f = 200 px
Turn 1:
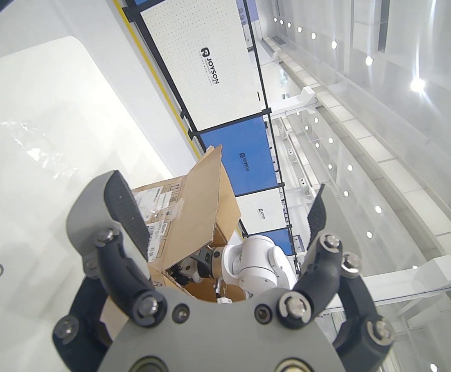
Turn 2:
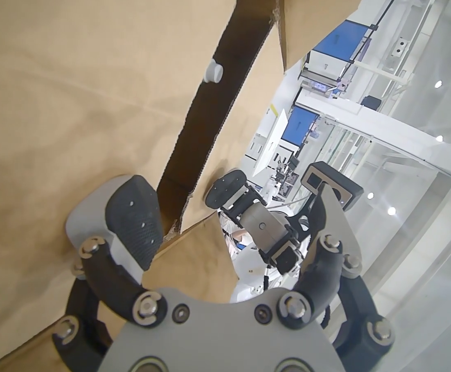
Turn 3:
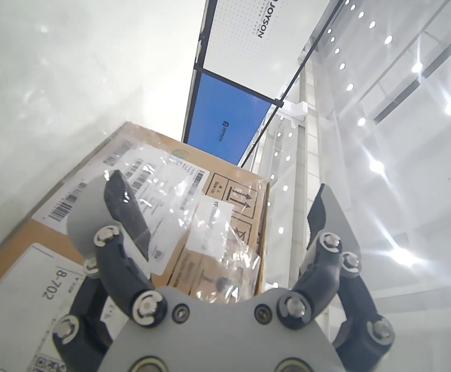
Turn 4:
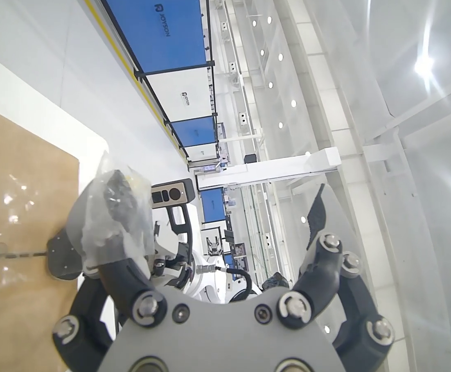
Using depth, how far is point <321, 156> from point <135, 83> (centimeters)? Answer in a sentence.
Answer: The segment joining point <321, 156> and point <135, 83> has a length of 455.4 cm.
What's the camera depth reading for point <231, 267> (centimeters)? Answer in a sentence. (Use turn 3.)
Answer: Point <231, 267> appears at a camera distance of 14.6 cm.
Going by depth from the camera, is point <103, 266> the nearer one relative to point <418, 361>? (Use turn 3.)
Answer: Yes
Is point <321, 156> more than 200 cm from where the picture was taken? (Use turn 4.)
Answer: Yes
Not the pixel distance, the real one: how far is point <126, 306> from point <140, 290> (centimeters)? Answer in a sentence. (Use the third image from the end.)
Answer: The 3D distance between point <126, 306> and point <140, 290> comes to 0.6 cm.
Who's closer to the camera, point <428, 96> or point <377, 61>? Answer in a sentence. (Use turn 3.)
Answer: Comparing point <428, 96> with point <377, 61>, the nearer to the camera is point <428, 96>.
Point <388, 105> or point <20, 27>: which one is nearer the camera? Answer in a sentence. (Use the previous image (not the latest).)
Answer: Between point <388, 105> and point <20, 27>, the one more in the foreground is point <20, 27>.
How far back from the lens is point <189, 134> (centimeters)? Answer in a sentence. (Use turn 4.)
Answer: Point <189, 134> lies at roughly 453.9 cm from the camera.
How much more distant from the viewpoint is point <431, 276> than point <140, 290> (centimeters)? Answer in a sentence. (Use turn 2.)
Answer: The offset in depth of point <431, 276> relative to point <140, 290> is 382.7 cm.
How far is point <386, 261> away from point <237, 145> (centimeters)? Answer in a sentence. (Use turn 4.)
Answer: Point <386, 261> and point <237, 145> are 524.2 cm apart.
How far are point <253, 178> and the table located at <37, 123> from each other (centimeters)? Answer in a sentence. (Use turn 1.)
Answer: The distance separating point <253, 178> and the table located at <37, 123> is roughly 314.0 cm.
